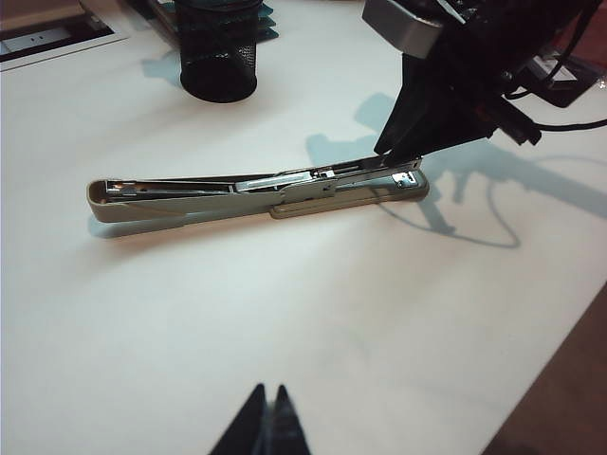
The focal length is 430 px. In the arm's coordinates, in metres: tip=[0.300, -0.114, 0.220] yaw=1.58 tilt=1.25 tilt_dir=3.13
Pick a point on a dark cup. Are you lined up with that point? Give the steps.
Dark cup: at (218, 28)
Going straight down, the gripper lands: below the picture
Offset right in the picture ≈ -0.082 m
Offset up in the picture ≈ 0.396 m
Picture right, in the arm's axes = (cos(yaw), sin(yaw)) = (cos(1.58), sin(1.58)) = (-0.009, 1.000)
Picture up, in the arm's axes = (-sin(yaw), cos(yaw)) = (-1.000, -0.009)
Move = offset right × picture right + offset up × picture up = -0.082 × (-0.009, 1.000) + 0.396 × (-1.000, -0.009) = (-0.395, -0.086) m
Goal = tip + move = (0.300, -0.114) + (-0.395, -0.086) = (-0.095, -0.200) m
Length of the move = √((-0.395)² + (-0.086)²) = 0.404 m
Lined up (within 0.02 m)? 0.404 ≥ 0.02, so no
